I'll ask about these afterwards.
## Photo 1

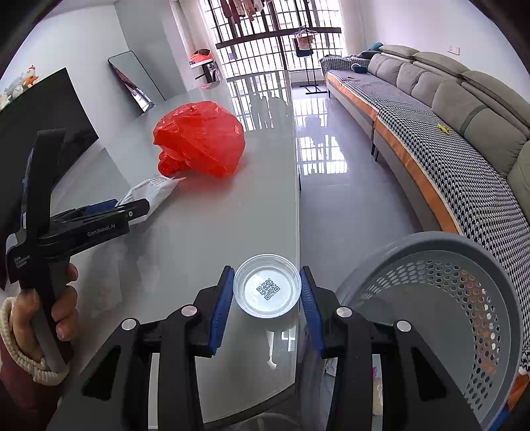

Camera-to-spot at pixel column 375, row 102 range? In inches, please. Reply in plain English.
39.8 inches, roughly.
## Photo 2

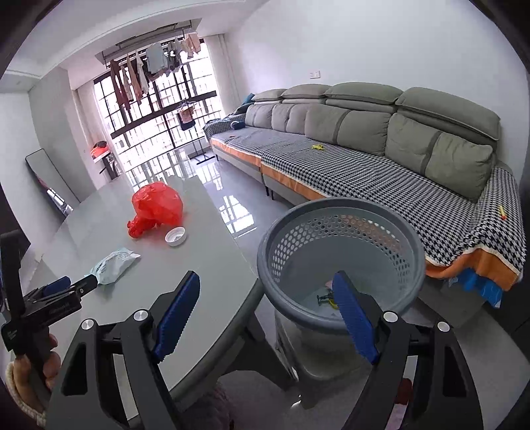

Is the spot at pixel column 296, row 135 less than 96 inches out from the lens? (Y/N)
Y
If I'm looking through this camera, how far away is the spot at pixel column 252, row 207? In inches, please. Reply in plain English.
The spot at pixel column 252, row 207 sits about 70.7 inches away.
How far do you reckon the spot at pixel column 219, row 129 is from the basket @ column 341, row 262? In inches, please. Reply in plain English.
I get 111.2 inches.
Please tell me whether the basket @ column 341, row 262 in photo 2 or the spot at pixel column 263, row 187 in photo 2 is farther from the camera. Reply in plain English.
The spot at pixel column 263, row 187 in photo 2.
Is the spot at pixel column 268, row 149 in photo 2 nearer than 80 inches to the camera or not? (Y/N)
Y
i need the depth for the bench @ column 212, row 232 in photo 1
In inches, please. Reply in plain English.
7.4 inches or so.
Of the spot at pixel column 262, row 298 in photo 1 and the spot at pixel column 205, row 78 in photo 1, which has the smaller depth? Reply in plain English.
That's the spot at pixel column 262, row 298 in photo 1.
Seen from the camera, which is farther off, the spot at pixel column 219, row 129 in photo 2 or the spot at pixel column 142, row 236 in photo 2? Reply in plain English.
The spot at pixel column 219, row 129 in photo 2 is more distant.
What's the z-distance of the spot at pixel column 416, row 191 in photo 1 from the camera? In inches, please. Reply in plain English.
Around 29.6 inches.
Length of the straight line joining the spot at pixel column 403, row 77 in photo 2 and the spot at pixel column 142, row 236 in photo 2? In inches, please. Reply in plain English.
71.0 inches or so.
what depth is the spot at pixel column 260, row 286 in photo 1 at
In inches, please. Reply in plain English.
Somewhere near 4.8 inches.
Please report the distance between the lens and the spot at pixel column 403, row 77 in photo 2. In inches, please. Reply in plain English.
I'd estimate 37.5 inches.
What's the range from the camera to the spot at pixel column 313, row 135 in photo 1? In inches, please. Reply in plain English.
Around 67.9 inches.
